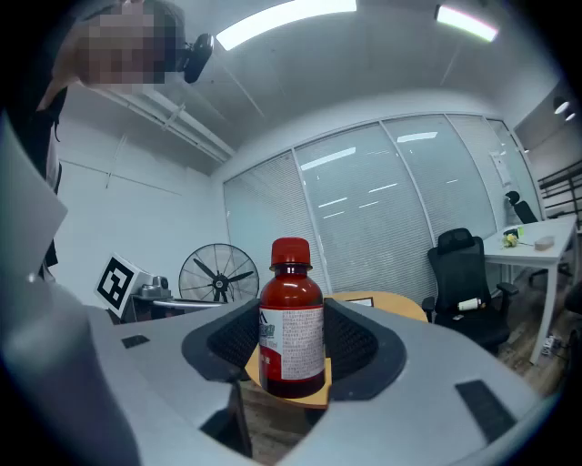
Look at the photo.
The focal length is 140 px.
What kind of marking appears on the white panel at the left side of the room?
A black-and-white square fiducial marker

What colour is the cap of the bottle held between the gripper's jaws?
The cap of the bottle is red.

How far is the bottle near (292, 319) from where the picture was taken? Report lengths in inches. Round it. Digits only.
3

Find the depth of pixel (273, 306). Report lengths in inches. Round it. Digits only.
4

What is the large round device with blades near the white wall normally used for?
Circulating air

